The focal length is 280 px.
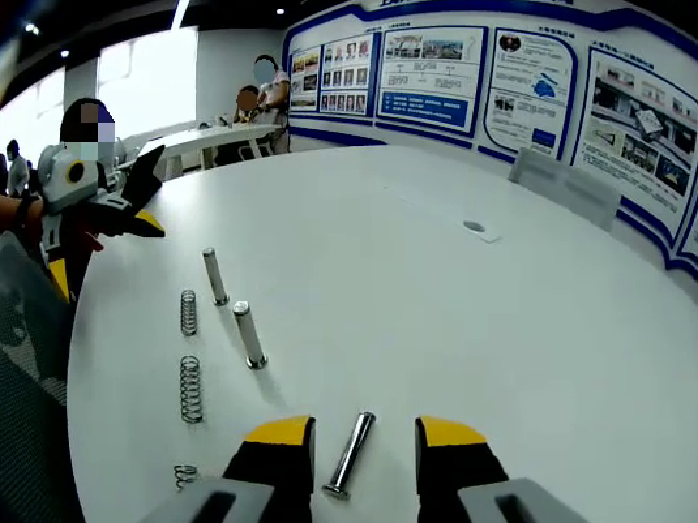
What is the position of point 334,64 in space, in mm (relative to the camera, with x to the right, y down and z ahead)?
(-225, -2529, 2866)

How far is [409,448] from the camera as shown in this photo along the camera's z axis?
0.460ft

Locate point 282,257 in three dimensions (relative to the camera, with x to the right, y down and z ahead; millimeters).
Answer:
(-78, -5, 318)

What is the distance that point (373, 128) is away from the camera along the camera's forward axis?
9.139 feet

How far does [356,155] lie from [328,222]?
0.541 metres

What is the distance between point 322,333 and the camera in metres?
0.223

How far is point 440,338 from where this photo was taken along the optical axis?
22.2 centimetres

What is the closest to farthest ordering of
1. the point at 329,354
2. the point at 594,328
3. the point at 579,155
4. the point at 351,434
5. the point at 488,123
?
the point at 351,434, the point at 329,354, the point at 594,328, the point at 579,155, the point at 488,123

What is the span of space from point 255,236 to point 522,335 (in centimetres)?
34.3

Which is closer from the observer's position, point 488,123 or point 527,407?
point 527,407

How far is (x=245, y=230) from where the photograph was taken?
377 millimetres

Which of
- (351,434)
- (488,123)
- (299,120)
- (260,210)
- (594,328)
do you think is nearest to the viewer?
(351,434)

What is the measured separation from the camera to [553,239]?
44.4 cm

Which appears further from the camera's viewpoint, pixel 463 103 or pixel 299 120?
pixel 299 120

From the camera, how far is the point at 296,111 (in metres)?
3.870

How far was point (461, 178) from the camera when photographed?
2.457 ft

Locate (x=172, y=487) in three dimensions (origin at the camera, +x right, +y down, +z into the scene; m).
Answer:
(-0.114, 0.133, 0.100)

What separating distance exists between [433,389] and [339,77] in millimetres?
3625

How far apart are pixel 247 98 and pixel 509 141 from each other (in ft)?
9.240

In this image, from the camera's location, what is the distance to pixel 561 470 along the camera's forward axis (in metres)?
0.107

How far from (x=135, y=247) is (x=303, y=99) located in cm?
410.3

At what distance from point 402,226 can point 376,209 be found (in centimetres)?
7.0

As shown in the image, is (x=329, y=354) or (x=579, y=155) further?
(x=579, y=155)
